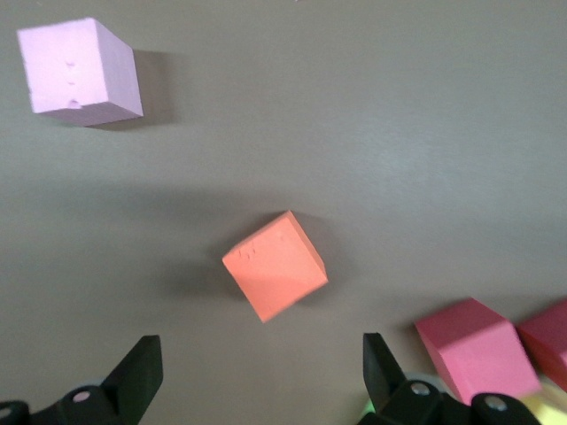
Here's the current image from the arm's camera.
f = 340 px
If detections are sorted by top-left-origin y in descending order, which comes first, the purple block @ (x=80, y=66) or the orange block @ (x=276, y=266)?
the orange block
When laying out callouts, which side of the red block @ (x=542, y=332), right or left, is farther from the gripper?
right
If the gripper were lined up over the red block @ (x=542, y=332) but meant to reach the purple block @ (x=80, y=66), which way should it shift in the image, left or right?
left
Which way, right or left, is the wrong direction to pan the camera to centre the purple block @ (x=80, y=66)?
right
